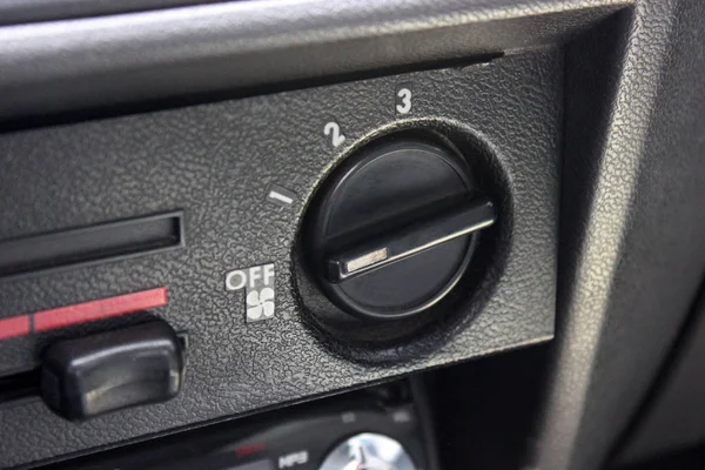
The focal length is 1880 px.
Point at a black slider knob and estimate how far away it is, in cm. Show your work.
Position in the image: (112, 370)
Opposite edges: (41, 387), (182, 354)
Size in pixels = sqrt((182 - 41)^2 + (387 - 354)^2) = 145 px
True size: about 2.8 cm
Depth = focal length * true size / size in pixels = 1880 * 2.8 / 145 = 36.3 cm
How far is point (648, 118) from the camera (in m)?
0.397
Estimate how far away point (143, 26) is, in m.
0.346
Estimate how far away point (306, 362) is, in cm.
39.4
